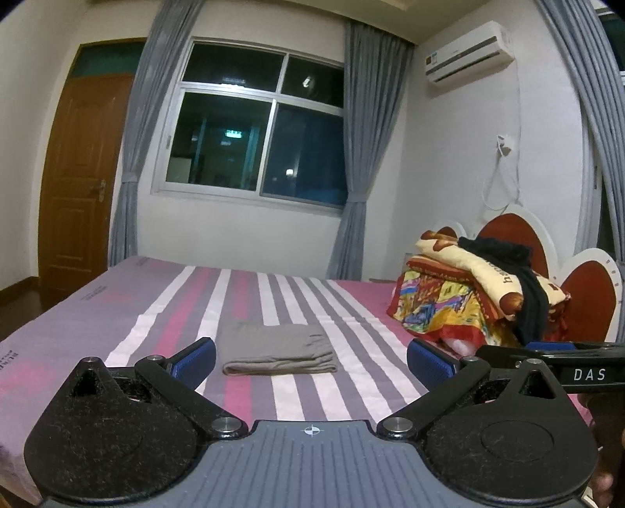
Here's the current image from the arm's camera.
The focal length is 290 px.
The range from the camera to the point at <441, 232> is 1.81 meters.
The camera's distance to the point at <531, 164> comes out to 1.16 meters.
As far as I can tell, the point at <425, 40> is 2.03 meters from the camera.
